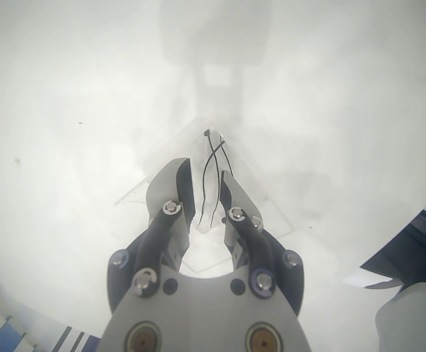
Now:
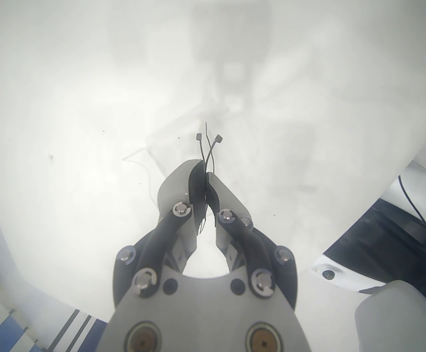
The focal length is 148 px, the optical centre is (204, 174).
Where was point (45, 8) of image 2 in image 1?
out of view
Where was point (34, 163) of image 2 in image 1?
out of view
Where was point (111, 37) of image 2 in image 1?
out of view
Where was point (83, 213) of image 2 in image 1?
[66, 227]
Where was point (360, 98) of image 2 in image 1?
out of view
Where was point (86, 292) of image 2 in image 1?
[78, 311]
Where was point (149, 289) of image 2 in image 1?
on the gripper
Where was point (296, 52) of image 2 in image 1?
out of view
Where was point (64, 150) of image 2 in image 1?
[33, 151]
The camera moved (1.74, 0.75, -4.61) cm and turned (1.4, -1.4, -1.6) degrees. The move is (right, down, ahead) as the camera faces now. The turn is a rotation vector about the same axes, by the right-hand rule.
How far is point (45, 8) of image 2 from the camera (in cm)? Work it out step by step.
Same point in image 1: out of view, so can't triangulate
Depth by eye ≈ 15.3 cm
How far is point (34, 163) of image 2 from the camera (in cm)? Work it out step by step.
Same point in image 1: out of view, so can't triangulate
Depth by eye ≈ 24.2 cm
